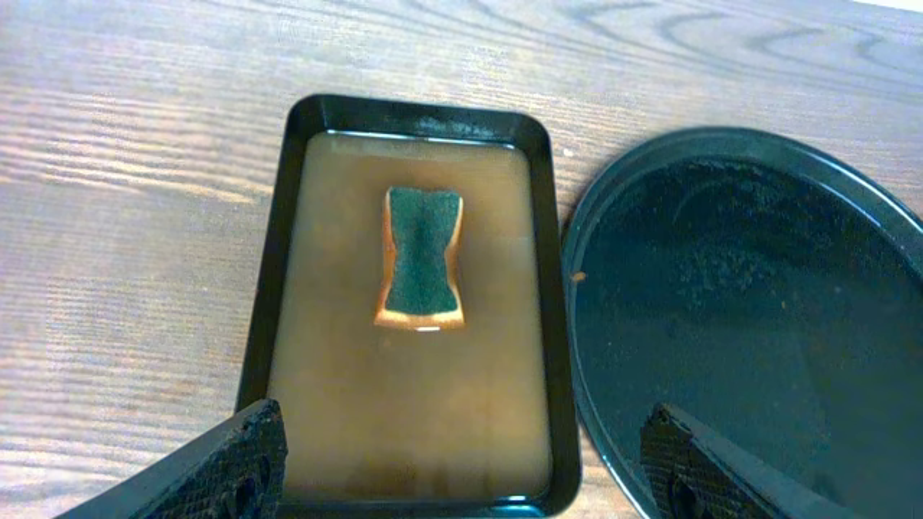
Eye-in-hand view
- How far across, left or right, is the green-faced sponge @ <420, 255> from the jaws in centimeters?
- Left: 2.9 centimeters
- By how much should the gripper move forward to bring its tips level with the green-faced sponge @ <420, 255> in centimeters?
- 20.0 centimeters
- How far are the tips of the gripper jaws from the rectangular brown tray @ <418, 418> in centimeters?
- 20.4 centimeters
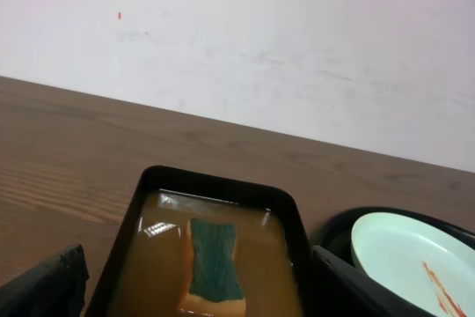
- How far across, left or right, is the mint plate @ <417, 255> from the jaws in centimeters?
- Right: 27.3 centimeters
- By how much should the gripper move forward to bring its tips level with the mint plate @ <417, 255> in centimeters?
- 19.0 centimeters
